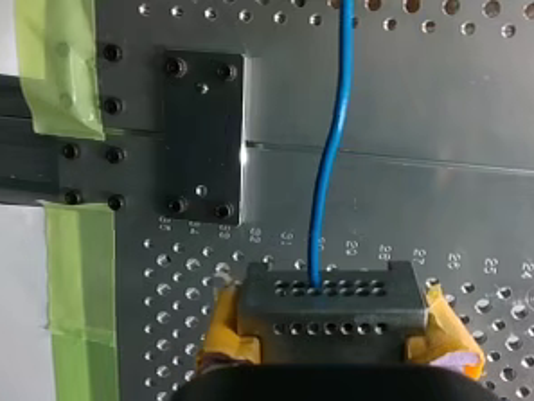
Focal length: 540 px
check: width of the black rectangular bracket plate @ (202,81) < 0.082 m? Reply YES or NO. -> YES.
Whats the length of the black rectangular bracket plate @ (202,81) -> 0.097 m.
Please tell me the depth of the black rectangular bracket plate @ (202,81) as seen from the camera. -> 0.310 m.
